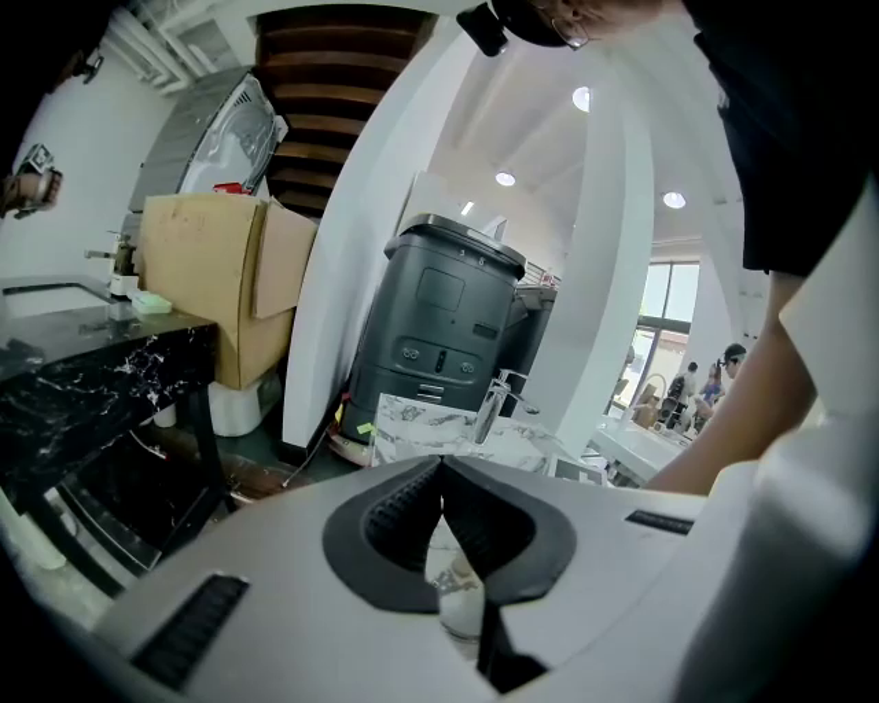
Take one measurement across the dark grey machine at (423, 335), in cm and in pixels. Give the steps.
Physical size ≈ 52.1 cm
Edges: (368, 319), (496, 357)
Size in pixels = √((496 - 368)² + (357 - 319)²) = 134 px
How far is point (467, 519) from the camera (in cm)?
8.0
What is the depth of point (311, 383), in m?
0.614
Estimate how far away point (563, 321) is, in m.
0.663
